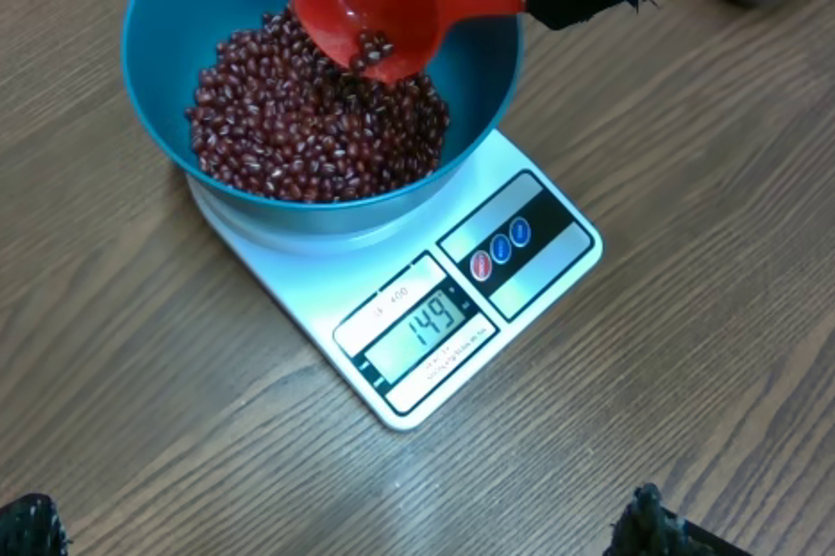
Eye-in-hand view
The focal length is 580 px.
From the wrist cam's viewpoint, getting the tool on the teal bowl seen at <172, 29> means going up.
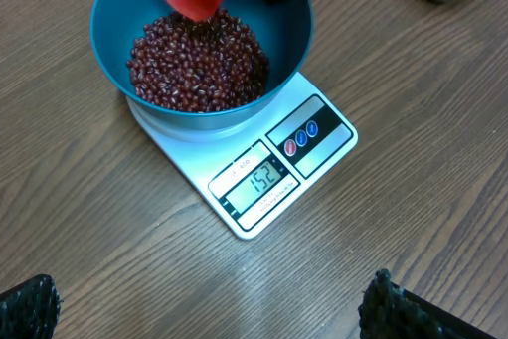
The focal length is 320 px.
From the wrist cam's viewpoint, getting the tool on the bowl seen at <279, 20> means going up.
